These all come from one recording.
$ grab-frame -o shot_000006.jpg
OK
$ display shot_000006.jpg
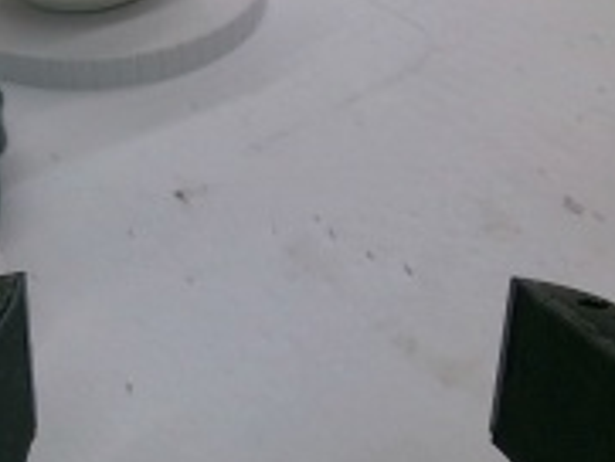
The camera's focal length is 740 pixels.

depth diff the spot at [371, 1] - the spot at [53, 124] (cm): 9.1
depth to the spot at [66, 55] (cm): 32.0
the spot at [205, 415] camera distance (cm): 21.1
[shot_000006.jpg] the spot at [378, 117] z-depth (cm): 32.4
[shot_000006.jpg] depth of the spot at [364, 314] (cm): 24.5
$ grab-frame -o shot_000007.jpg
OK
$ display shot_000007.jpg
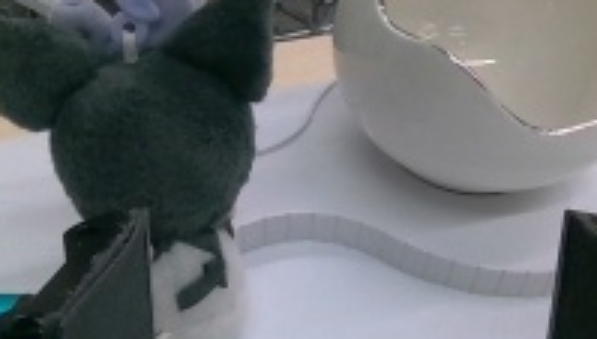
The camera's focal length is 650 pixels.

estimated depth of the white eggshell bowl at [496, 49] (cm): 32.5
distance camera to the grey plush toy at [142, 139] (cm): 18.4
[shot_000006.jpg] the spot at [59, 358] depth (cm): 22.1
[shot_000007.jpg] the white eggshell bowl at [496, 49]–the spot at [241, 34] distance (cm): 17.6
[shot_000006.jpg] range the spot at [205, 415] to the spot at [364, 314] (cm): 6.5
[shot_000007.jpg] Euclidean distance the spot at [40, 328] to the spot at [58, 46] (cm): 13.9
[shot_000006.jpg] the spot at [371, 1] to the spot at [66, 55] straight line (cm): 16.2
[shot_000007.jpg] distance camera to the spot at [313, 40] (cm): 45.4
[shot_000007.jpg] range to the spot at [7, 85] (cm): 18.8
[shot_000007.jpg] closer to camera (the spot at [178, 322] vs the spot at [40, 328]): spot at [40, 328]
